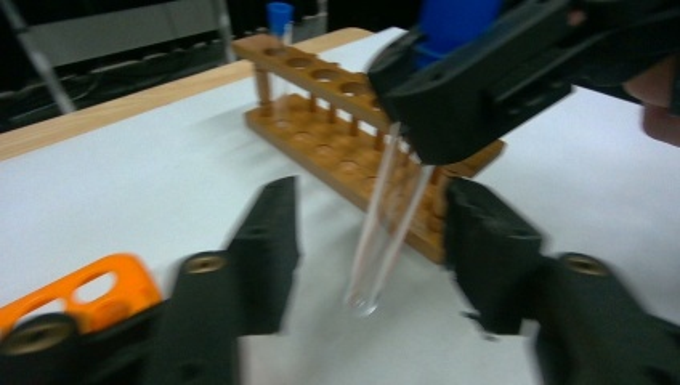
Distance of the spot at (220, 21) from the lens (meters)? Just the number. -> 1.643
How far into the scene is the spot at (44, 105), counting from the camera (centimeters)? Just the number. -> 161.3
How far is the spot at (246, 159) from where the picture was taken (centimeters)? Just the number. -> 32.0
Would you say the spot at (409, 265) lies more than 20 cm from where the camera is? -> yes
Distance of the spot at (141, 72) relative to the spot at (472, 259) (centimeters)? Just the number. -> 218.0
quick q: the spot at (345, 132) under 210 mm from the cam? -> no
